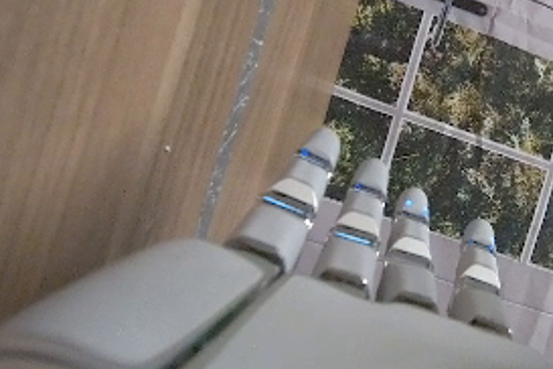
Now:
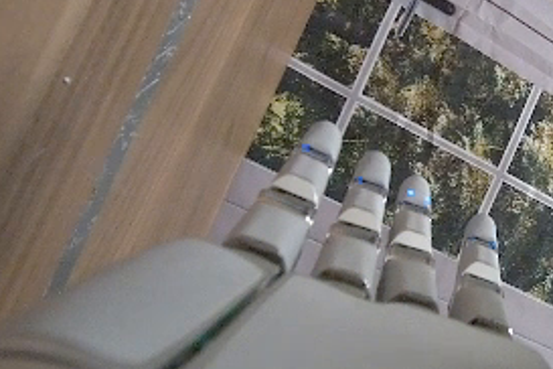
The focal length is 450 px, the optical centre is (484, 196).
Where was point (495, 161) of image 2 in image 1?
[546, 155]
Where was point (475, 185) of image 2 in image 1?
[529, 182]
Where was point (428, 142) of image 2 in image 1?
[477, 147]
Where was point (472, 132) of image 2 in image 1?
[520, 130]
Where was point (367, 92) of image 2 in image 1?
[411, 107]
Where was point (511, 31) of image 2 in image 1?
[546, 21]
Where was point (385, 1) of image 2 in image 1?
[418, 13]
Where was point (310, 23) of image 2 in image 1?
[349, 48]
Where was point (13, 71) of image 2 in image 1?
[127, 150]
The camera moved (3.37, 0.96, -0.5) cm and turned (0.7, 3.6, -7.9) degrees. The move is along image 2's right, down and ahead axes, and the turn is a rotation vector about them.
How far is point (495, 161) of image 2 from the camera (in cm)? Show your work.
Match in image 1: (546, 155)
Lens distortion: small
Corrected for the turn = (546, 155) rotated by (-0.7, -3.6, 7.9) degrees = (522, 168)
Parallax in x = 522 - 495 = 27 px
Pixels from centre = 522 - 484 = 38 px
Depth = (focal length * move right - pixels from centre * move ahead) / parallax = (450 * 3.37 - 38 * (-0.5)) / 27 = (1516.5 - (-19)) / 27 = 1535.5 / 27 = 56.9 cm
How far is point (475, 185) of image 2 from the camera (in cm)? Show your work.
Match in image 1: (529, 182)
Lens distortion: small
Corrected for the turn = (529, 182) rotated by (-0.7, -3.6, 7.9) degrees = (502, 192)
Parallax in x = 502 - 475 = 27 px
Pixels from centre = 502 - 484 = 18 px
Depth = (focal length * move right - pixels from centre * move ahead) / parallax = (450 * 3.37 - 18 * (-0.5)) / 27 = (1516.5 - (-9)) / 27 = 1525.5 / 27 = 56.5 cm
